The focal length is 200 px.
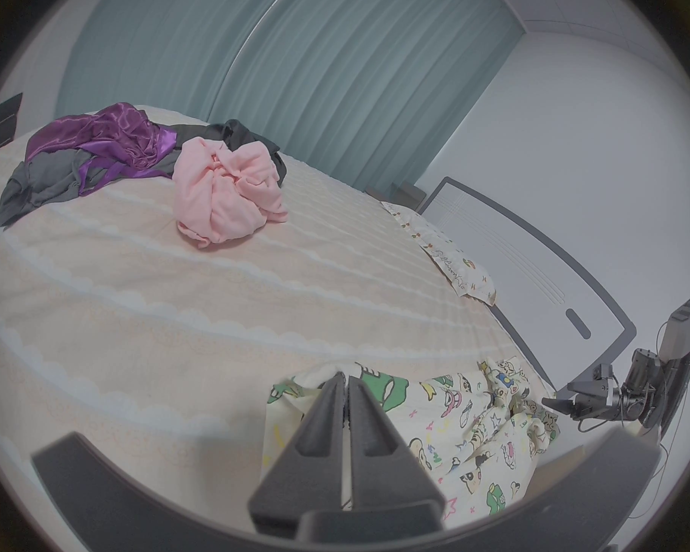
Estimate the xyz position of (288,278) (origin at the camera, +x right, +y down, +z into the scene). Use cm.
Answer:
(-6.9, 0.3, 23.3)

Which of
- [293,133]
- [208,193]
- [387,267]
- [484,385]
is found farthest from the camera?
[293,133]

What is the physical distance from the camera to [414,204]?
1.45 metres

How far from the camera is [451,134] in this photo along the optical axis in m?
1.32

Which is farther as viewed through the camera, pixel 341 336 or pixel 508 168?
pixel 508 168

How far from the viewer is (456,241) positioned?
109.9 cm

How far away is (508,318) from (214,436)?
1103 mm

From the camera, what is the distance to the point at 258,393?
123mm

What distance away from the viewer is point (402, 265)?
1.691 feet

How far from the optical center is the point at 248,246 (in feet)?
0.77

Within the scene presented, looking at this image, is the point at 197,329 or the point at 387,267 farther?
the point at 387,267

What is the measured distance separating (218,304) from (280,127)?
1397 millimetres

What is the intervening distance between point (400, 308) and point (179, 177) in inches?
14.34

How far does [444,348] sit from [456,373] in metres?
0.05

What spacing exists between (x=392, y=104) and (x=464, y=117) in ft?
2.29

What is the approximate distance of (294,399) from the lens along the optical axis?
0.357 feet

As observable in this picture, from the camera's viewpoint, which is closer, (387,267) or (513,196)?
(387,267)

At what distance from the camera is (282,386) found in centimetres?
13.2

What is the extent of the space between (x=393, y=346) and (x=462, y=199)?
1294 millimetres

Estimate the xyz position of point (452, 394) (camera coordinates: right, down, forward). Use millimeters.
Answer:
(115, 127, 174)

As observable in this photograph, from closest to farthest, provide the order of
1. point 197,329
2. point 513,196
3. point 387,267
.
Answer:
1. point 197,329
2. point 387,267
3. point 513,196

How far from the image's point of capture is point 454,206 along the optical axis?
3.846 ft

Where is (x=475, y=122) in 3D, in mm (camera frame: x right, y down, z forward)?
(1051, -1240, 1144)
